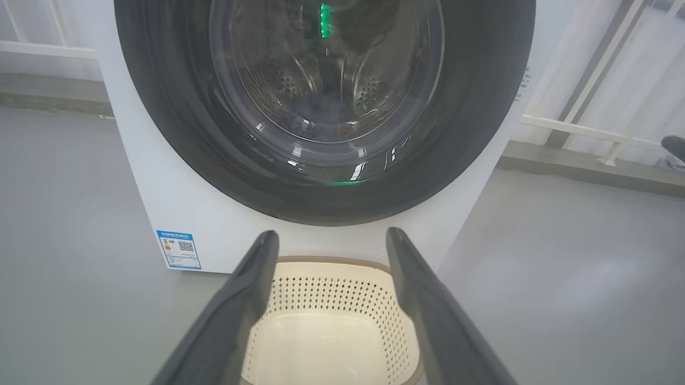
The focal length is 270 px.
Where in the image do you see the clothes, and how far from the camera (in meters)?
(323, 112), 0.404 meters

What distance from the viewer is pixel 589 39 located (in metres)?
1.08

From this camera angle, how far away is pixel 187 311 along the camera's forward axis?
504 mm

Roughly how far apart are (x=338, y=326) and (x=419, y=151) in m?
0.37

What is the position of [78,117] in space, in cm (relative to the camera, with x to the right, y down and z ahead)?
(-103.6, -29.6, 100.3)

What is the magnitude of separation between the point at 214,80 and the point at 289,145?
12.9 centimetres

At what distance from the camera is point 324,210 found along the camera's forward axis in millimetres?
412

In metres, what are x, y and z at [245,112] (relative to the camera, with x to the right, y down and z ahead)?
(-0.137, -0.113, 0.378)

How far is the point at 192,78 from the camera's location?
318 mm

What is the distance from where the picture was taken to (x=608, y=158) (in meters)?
1.38

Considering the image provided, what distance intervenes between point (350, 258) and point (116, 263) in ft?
1.65

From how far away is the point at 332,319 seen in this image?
537 millimetres

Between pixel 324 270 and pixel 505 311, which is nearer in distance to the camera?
pixel 324 270

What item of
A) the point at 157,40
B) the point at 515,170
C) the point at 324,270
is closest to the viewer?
the point at 157,40

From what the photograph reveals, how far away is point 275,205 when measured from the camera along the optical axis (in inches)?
15.99

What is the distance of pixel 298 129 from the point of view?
1.342 ft

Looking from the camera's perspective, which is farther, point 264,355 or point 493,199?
point 493,199

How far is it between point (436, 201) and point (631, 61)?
4.681 ft
